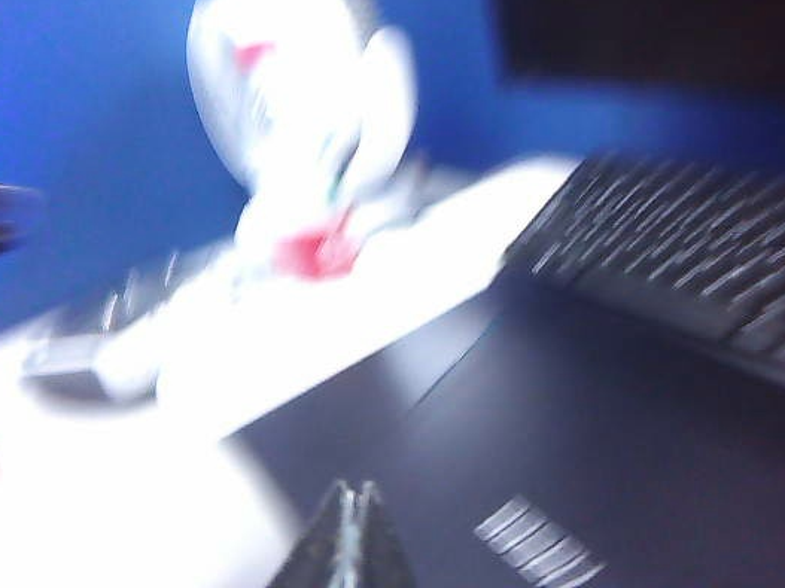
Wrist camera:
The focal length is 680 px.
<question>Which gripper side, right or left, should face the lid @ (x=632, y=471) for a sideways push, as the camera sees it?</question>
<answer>right</answer>
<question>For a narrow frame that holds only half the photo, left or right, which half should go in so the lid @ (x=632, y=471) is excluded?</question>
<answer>left</answer>
